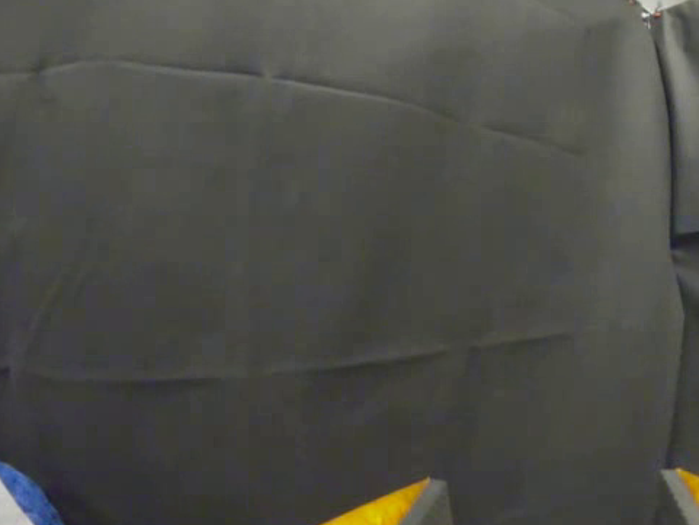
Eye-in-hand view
checking depth order, the spot at 446,265 or the spot at 212,341 nearer the camera? the spot at 212,341
Give me the range from the camera to the spot at 266,48. 62.1 centimeters
camera to the spot at 390,364 distance pls 65.3 centimeters
Find the distance between the spot at 571,22 and the spot at 266,48. 75.9 centimeters
Please estimate how far the spot at 446,265 lies from the spot at 212,341. 37.0 centimeters
Figure out whether the spot at 571,22 or the spot at 436,70 is nearer the camera. the spot at 436,70
How distant is the spot at 436,70 from the spot at 390,364? 54.6 centimeters
From where this photo was taken, how far away is the spot at 542,413? 73.1 centimeters
